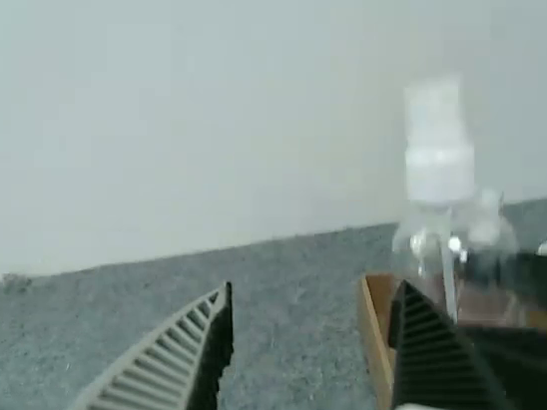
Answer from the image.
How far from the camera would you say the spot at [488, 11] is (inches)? ~22.5 in
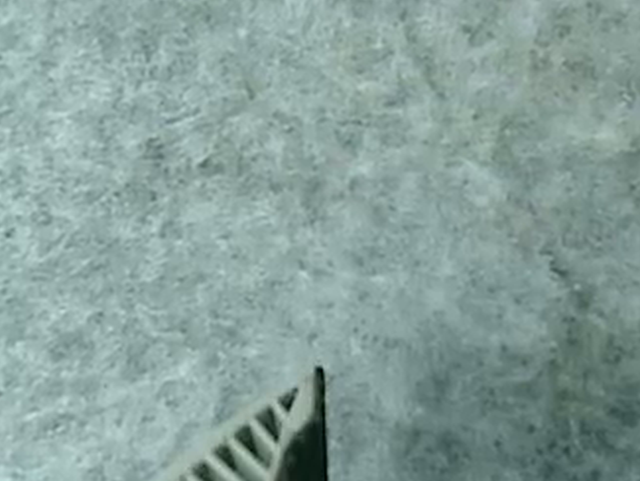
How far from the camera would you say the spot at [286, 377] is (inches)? ~5.9 in
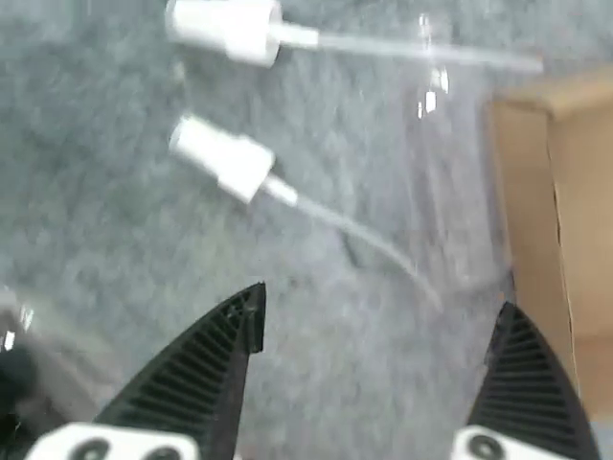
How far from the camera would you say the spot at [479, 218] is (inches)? ~8.4 in
